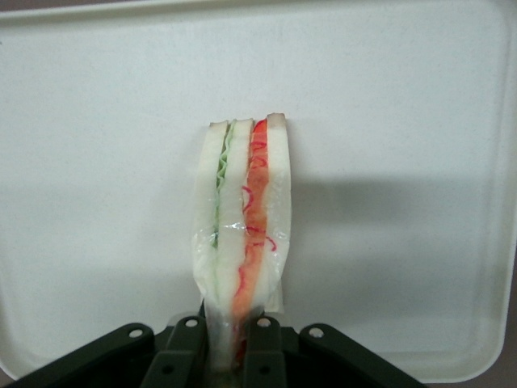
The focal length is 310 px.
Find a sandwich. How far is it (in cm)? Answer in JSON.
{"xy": [242, 234], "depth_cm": 14.0}
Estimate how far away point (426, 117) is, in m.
0.196
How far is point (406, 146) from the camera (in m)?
0.201
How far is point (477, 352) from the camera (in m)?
0.230
